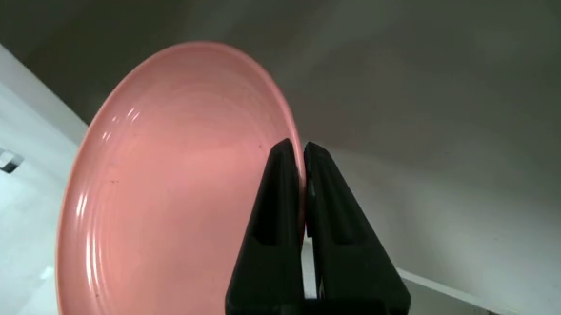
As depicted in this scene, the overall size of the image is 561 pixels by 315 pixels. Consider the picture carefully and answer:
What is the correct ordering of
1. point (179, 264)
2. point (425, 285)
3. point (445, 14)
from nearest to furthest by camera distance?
1. point (179, 264)
2. point (425, 285)
3. point (445, 14)

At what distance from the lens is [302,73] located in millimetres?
322

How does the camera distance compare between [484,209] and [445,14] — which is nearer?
[484,209]

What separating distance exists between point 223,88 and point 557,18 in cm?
32.6

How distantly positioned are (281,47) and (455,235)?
0.26 meters

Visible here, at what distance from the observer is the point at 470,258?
0.20 meters

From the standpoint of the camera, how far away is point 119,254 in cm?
17.9

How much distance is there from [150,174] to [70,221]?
6.0cm

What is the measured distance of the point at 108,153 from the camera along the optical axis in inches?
7.41

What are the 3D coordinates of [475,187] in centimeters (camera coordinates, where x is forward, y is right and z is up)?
(22.2, 13.9, -2.1)

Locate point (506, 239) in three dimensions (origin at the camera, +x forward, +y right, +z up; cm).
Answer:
(20.0, 14.5, -5.3)

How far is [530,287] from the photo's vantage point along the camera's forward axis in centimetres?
18.5

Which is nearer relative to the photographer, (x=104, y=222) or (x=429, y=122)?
(x=104, y=222)

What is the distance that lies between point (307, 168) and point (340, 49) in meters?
0.26

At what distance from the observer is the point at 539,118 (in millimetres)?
239

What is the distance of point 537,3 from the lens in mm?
303

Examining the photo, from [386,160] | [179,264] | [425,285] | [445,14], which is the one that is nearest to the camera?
[179,264]

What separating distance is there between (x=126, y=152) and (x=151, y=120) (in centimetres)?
2.8

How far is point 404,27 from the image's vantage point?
327mm

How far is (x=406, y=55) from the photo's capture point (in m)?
0.30

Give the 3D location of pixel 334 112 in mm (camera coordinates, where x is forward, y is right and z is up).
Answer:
(286, 49, 41)

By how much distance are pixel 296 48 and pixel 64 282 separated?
0.967ft

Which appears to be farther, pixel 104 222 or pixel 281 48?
pixel 281 48
